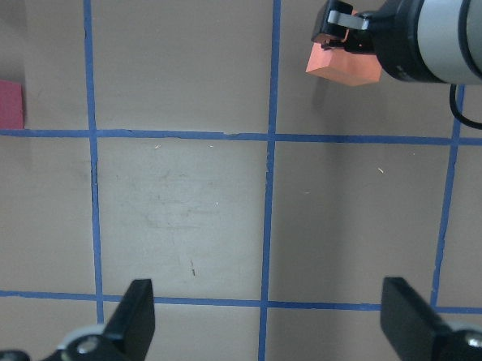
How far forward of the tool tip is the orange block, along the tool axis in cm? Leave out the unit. 24.4
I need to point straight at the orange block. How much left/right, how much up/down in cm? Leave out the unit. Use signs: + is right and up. (+9.3, +11.3)
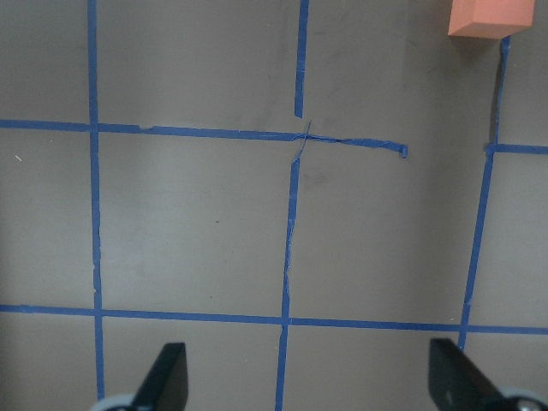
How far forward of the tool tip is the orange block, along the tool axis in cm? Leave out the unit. 27.0
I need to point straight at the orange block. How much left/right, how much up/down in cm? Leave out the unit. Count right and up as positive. (+20.3, +22.3)
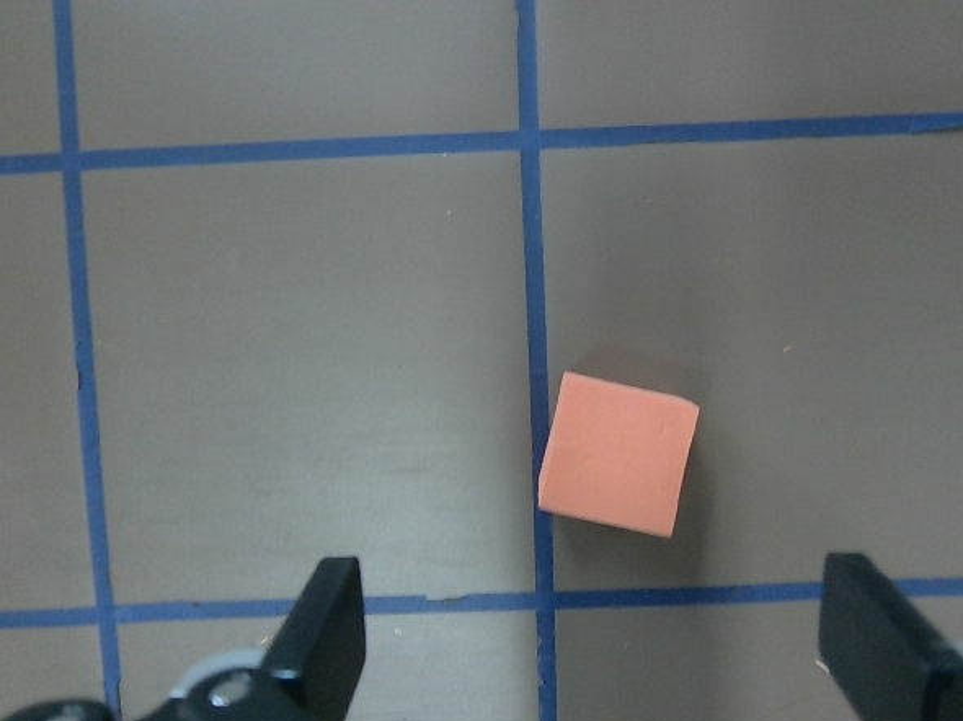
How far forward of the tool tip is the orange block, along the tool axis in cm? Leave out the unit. 18.1
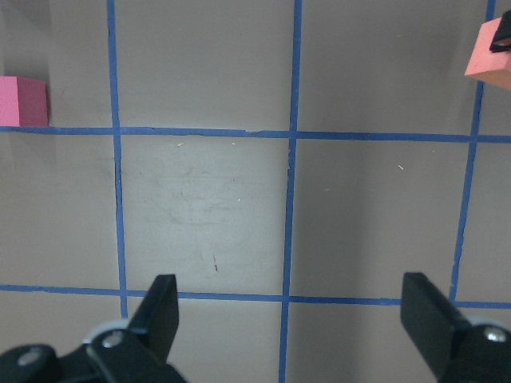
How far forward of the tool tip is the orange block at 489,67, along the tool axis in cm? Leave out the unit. 19.7
